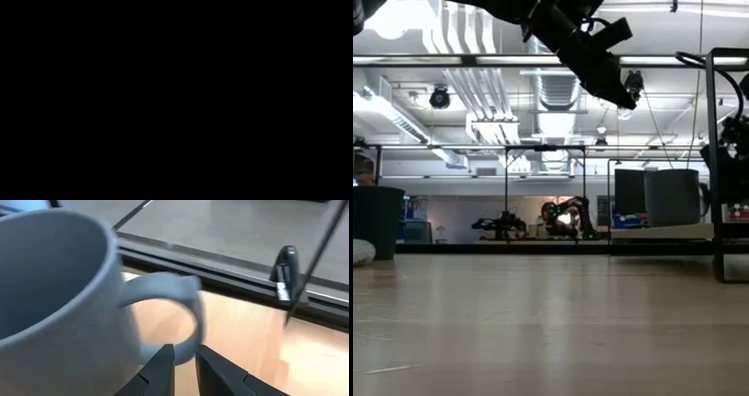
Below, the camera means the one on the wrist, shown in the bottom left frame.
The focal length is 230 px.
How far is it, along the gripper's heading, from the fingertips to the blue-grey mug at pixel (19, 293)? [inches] I'd say 1.4 in.
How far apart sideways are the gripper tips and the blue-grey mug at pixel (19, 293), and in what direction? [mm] Something like 97 mm to the left.
